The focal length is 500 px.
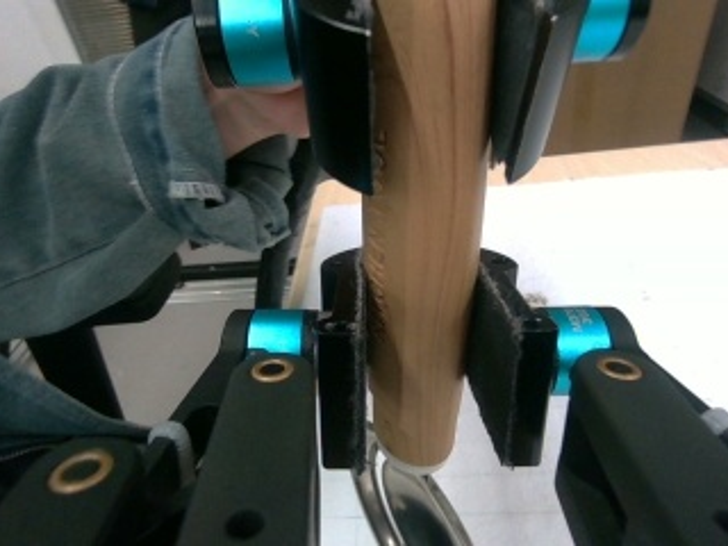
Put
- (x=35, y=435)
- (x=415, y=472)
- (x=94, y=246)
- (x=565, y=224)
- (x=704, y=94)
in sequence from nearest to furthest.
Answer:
(x=415, y=472)
(x=94, y=246)
(x=35, y=435)
(x=565, y=224)
(x=704, y=94)

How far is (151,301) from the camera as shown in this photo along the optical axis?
0.393 metres

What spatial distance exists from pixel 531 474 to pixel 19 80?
127.00 inches

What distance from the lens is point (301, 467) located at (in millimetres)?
52

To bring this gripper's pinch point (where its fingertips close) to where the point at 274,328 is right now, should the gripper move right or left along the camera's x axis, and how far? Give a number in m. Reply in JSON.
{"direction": "left", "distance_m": 0.024}

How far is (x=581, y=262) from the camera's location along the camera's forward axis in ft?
1.231

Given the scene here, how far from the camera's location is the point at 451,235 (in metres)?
0.083

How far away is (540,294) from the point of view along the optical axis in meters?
0.351

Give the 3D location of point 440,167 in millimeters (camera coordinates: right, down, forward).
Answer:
(12, -16, 76)

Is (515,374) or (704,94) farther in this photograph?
(704,94)

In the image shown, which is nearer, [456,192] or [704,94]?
[456,192]

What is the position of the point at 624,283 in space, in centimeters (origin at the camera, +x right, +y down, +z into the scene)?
(18.5, 0.7, 35.0)

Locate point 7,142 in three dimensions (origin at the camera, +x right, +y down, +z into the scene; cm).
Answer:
(-18.6, -6.8, 25.6)

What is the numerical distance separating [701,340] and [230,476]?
13.06 inches

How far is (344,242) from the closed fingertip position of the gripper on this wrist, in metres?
0.334

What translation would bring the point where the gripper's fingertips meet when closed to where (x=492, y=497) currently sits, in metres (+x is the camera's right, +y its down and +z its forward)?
(0.053, 0.102, 0.125)

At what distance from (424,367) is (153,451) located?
5.2 cm

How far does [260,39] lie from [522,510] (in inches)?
8.99

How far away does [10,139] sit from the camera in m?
0.256

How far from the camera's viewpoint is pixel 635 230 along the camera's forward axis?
15.68 inches

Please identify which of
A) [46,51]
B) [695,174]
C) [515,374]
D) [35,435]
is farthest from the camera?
[46,51]

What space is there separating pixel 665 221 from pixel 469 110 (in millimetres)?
404

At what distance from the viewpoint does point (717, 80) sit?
1872 millimetres

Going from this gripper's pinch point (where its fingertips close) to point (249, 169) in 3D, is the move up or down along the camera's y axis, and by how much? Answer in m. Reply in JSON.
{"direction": "up", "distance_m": 0.059}

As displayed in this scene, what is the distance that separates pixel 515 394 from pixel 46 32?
122.88 inches

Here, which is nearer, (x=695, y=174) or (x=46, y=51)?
(x=695, y=174)

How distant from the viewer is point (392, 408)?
4.22 inches
